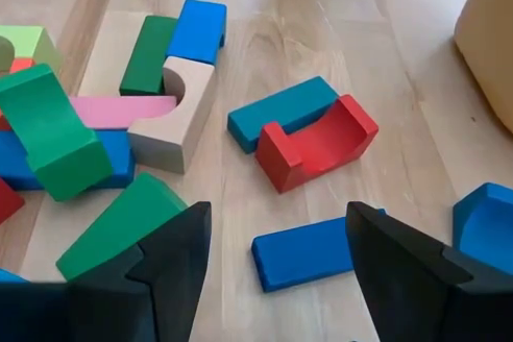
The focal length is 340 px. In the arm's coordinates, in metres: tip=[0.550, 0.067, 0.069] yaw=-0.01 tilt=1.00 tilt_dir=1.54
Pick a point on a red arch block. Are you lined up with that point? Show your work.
Red arch block: at (283, 152)
Where the gripper would land if it went straight down: (266, 268)
Error right in the picture: about 0.008 m
Error up in the picture: about 0.052 m
Picture right, in the arm's axes = (cos(yaw), sin(yaw)) = (cos(-0.01), sin(-0.01)) = (1.000, -0.010)
Picture up, in the arm's axes = (-sin(yaw), cos(yaw)) = (0.010, 1.000)
Move = error right * picture right + error up * picture up = 0.008 * (1.000, -0.010) + 0.052 * (0.010, 1.000) = (0.009, 0.052) m
Goal = tip + move = (0.550, 0.067) + (0.009, 0.052) = (0.559, 0.119) m
Length of the move = sqrt(0.009^2 + 0.052^2) = 0.053 m
Lined up (within 0.02 m)? 0.053 >= 0.02, so no
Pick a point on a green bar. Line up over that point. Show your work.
Green bar: at (142, 82)
Where the gripper would land if it went straight down: (266, 268)
Error right in the picture: about -0.074 m
Error up in the picture: about 0.107 m
Picture right, in the arm's axes = (cos(yaw), sin(yaw)) = (cos(-0.01), sin(-0.01)) = (1.000, -0.010)
Picture up, in the arm's axes = (-sin(yaw), cos(yaw)) = (0.010, 1.000)
Move = error right * picture right + error up * picture up = -0.074 * (1.000, -0.010) + 0.107 * (0.010, 1.000) = (-0.073, 0.108) m
Goal = tip + move = (0.550, 0.067) + (-0.073, 0.108) = (0.477, 0.175) m
Length of the move = sqrt((-0.073)^2 + 0.108^2) = 0.130 m
Lined up already (within 0.02 m)? 0.130 >= 0.02, so no
